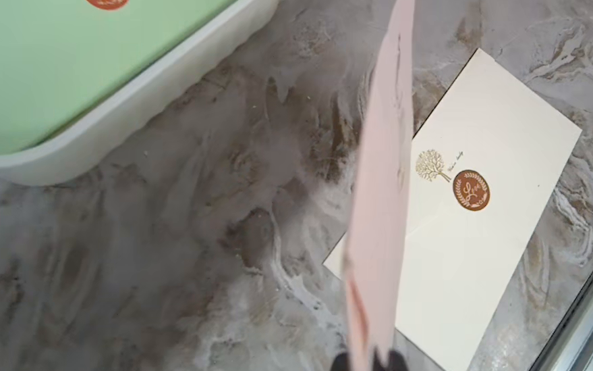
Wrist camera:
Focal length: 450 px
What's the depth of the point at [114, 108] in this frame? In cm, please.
25.1 cm.
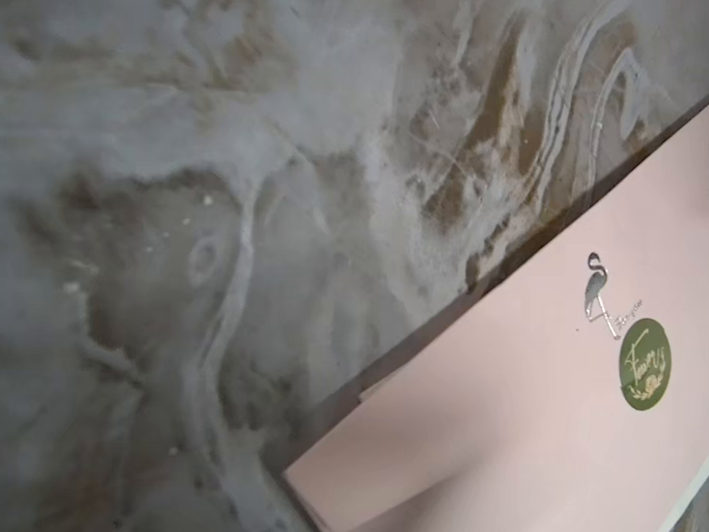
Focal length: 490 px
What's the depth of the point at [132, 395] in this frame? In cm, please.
9.4 cm.
